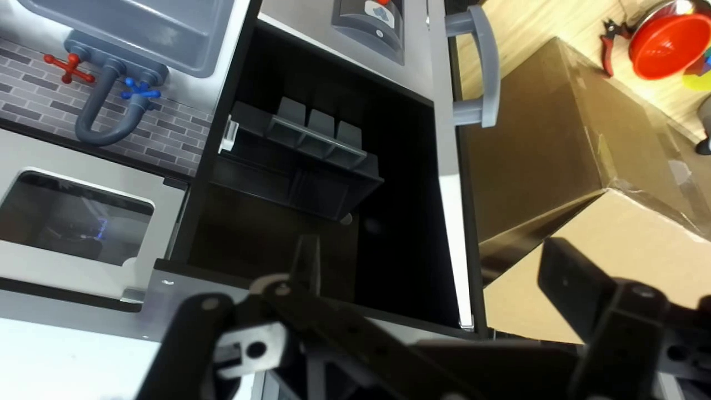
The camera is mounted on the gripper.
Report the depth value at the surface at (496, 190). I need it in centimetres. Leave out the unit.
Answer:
72.8
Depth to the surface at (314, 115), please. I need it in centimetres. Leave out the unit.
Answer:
53.9
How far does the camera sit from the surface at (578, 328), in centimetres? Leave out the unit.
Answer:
13.2
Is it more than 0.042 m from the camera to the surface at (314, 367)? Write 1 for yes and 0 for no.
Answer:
1
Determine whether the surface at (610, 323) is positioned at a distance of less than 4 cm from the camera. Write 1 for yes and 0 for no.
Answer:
0
